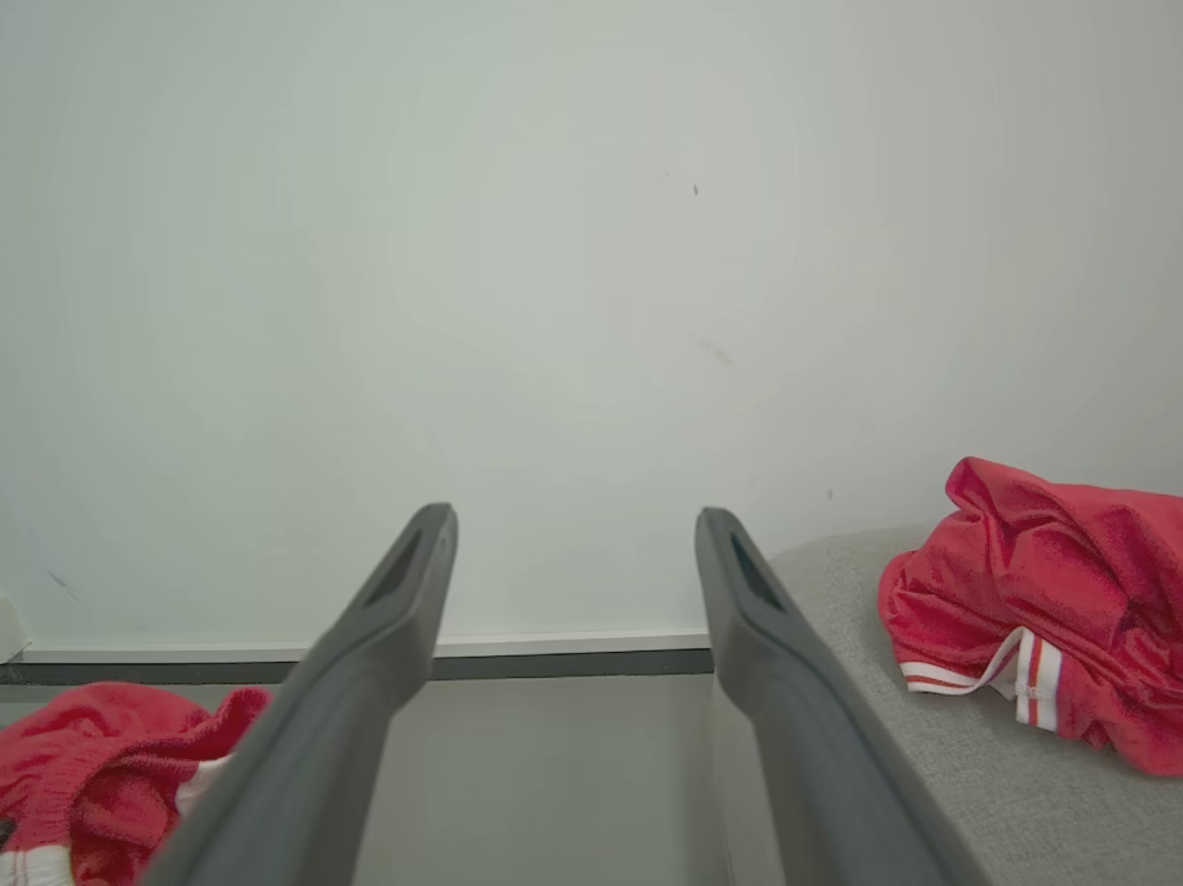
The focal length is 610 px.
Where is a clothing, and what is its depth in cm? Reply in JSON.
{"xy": [1164, 616], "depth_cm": 24.2}
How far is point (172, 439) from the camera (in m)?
0.723
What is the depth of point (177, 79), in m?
0.569
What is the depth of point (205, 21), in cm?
54.8
